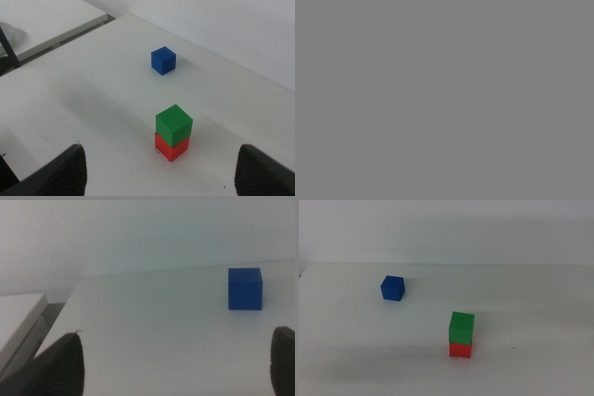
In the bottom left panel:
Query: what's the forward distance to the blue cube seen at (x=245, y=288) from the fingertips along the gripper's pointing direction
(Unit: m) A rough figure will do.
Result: approx. 0.33 m
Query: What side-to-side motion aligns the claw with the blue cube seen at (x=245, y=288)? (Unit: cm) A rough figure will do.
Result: 12 cm to the right
